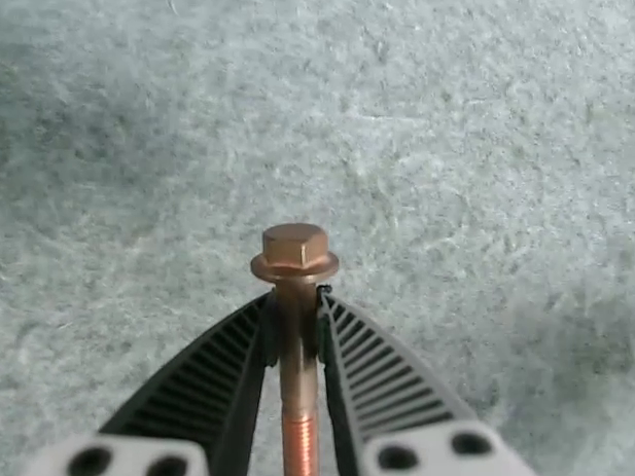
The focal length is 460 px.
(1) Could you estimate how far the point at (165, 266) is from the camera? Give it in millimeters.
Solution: Roughly 209 mm from the viewpoint.
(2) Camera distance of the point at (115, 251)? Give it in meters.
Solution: Approximately 0.204 m.
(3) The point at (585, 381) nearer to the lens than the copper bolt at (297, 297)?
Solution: no
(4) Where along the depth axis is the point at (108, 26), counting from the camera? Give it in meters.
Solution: Estimated at 0.215 m.
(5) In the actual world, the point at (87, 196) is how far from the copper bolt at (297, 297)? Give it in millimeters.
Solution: Around 130 mm.
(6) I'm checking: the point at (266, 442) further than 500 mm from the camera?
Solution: no
